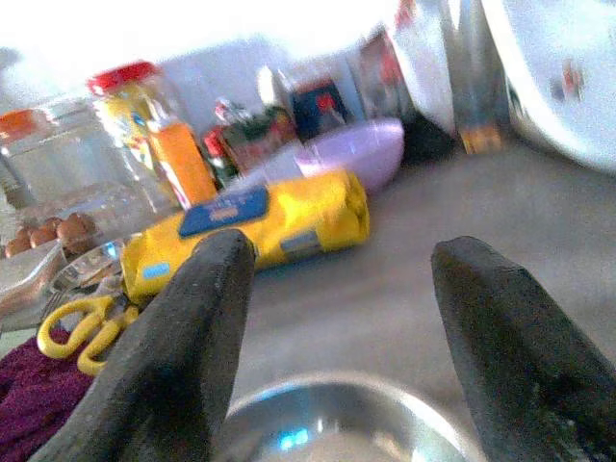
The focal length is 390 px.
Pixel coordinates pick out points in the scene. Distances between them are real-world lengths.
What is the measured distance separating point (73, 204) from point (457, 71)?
0.622m

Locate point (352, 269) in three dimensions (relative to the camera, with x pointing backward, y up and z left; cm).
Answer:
(-31.8, -3.5, -3.7)

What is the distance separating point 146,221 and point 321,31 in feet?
1.253

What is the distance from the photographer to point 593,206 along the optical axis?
0.944 ft

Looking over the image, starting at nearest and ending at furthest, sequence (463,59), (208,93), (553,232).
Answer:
(553,232), (463,59), (208,93)

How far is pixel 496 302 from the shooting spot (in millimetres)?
69

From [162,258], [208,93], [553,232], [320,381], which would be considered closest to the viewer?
[320,381]

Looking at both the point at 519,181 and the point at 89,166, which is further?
the point at 89,166

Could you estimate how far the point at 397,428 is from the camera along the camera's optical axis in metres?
0.177

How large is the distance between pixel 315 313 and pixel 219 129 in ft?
1.021

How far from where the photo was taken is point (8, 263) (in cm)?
53.9

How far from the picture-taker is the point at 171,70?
0.595 metres

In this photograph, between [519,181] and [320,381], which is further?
[519,181]

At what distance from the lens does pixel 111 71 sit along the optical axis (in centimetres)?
54.9

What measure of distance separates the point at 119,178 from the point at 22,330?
321 mm

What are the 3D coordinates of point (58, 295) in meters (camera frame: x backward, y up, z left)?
(-0.426, -0.075, 0.276)

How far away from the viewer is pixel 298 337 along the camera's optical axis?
0.266 m

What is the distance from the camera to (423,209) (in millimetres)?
372

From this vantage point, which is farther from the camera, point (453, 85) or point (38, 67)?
point (38, 67)

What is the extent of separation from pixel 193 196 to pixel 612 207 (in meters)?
0.413

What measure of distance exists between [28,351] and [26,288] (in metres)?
0.203

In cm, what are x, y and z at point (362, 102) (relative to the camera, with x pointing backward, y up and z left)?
(-53.4, 17.2, -7.5)

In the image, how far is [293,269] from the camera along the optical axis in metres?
0.348
